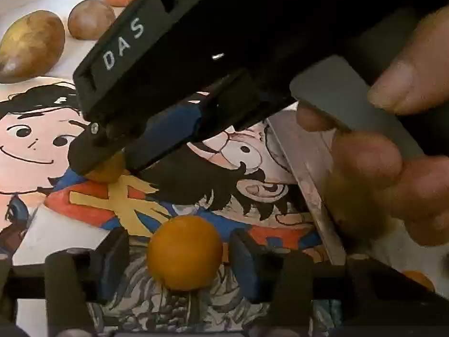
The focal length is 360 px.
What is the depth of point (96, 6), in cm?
33.8
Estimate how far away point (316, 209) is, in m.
0.195
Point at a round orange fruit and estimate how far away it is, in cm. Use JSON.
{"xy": [184, 253], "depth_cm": 14.1}
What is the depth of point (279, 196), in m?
0.217
